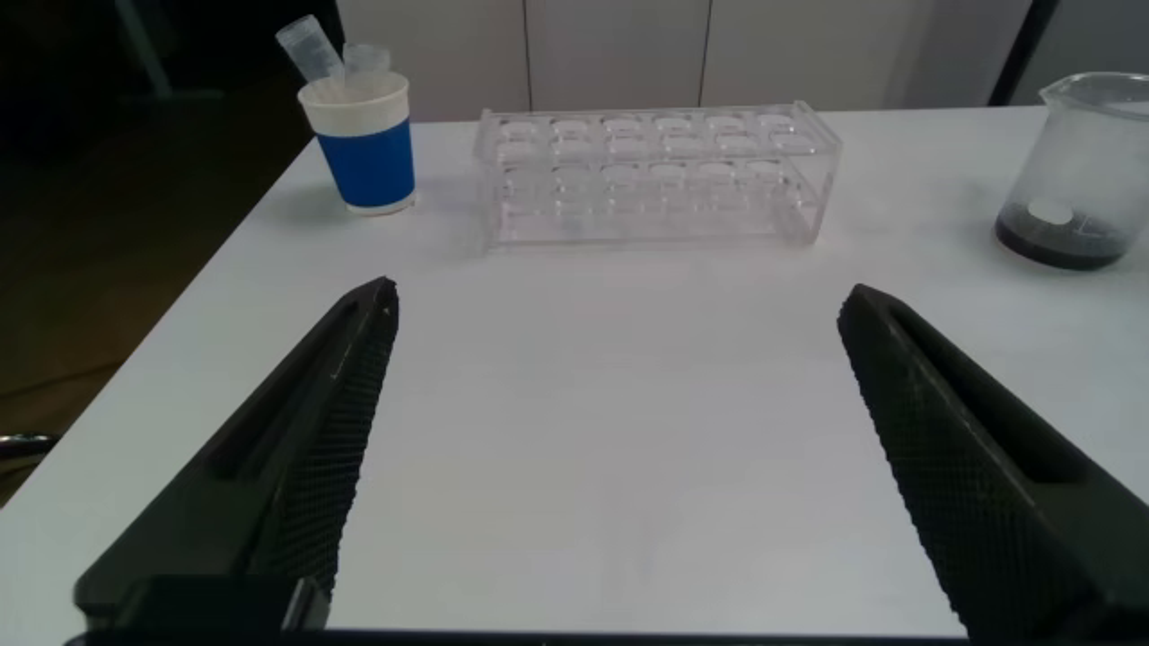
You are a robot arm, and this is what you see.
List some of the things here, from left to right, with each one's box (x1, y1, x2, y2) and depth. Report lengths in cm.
1. clear plastic tube: [276, 14, 345, 102], 40.8 cm
2. blue white paper cup: [298, 72, 415, 215], 41.8 cm
3. clear plastic tube: [343, 43, 390, 100], 39.9 cm
4. clear beaker: [995, 72, 1149, 269], 35.4 cm

